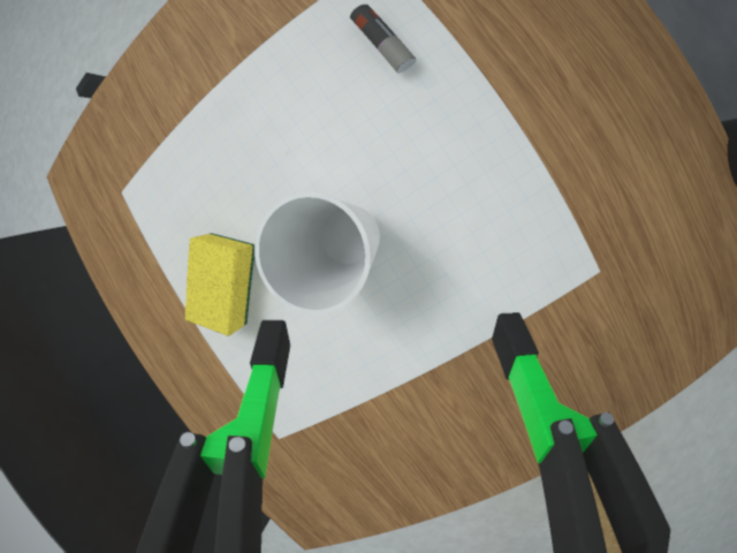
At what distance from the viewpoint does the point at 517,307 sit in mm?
313

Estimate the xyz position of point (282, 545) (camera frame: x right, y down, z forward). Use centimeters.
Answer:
(-49.7, 155.7, 172.4)

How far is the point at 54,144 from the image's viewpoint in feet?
4.773

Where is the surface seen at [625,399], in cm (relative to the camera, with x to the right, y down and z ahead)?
(26.8, 12.8, 30.8)

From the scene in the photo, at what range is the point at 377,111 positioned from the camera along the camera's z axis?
30.0cm

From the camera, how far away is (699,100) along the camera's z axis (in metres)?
0.227

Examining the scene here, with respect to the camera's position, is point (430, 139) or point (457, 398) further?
point (457, 398)

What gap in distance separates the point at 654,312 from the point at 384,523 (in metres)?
0.402

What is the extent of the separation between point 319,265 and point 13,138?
279.2 cm

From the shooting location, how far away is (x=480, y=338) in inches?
12.85

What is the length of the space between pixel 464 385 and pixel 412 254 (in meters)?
0.137

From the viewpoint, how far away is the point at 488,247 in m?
0.307

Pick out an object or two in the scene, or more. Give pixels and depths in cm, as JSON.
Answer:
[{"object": "battery", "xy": [382, 38], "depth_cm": 26.4}, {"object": "sponge", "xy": [219, 282], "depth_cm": 32.8}]

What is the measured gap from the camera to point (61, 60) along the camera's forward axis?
1338 mm

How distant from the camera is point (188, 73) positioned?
327 mm

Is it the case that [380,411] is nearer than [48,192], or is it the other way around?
[380,411]

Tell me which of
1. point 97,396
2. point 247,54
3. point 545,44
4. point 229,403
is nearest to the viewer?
point 545,44

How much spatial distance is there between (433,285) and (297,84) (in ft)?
0.729
